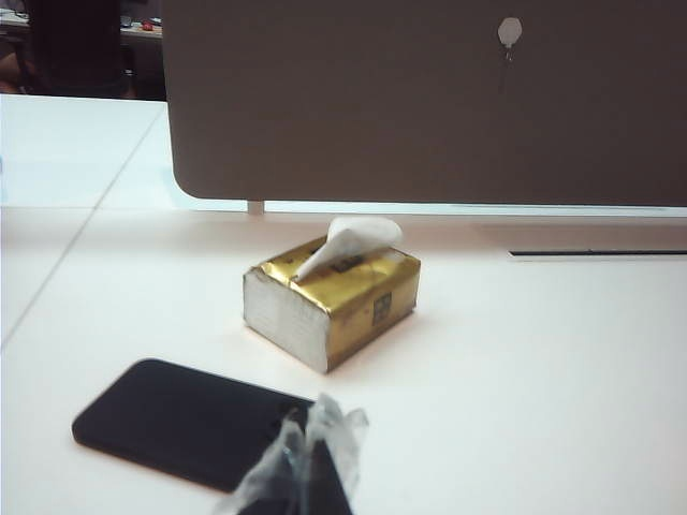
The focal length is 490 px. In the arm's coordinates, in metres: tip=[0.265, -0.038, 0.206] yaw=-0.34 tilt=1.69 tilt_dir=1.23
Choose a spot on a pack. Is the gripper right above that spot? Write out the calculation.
Pack: pixel (333, 302)
Where the gripper would land: below the image
Gap right in the image: about -0.001 m
Gap up in the image: about 0.262 m
Image right, in the arm's axes = (cos(yaw), sin(yaw)) = (cos(-0.34), sin(-0.34)) = (0.943, -0.333)
Image up, in the arm's axes = (-sin(yaw), cos(yaw)) = (0.333, 0.943)
Move = gap right * image right + gap up * image up = -0.001 * (0.943, -0.333) + 0.262 * (0.333, 0.943) = (0.086, 0.247) m
Goal = tip + move = (0.265, -0.038) + (0.086, 0.247) = (0.351, 0.209) m
Distance to move = sqrt(0.086^2 + 0.247^2) = 0.262 m
Lined up (within 0.02 m)? 0.262 >= 0.02, so no
